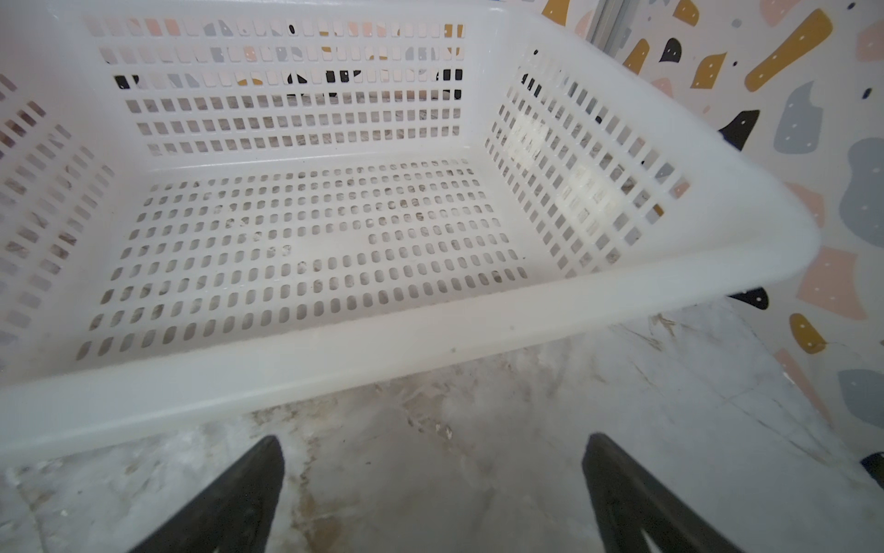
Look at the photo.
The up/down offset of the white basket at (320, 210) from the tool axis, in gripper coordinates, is 1 in up.
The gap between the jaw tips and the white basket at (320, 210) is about 7 in.
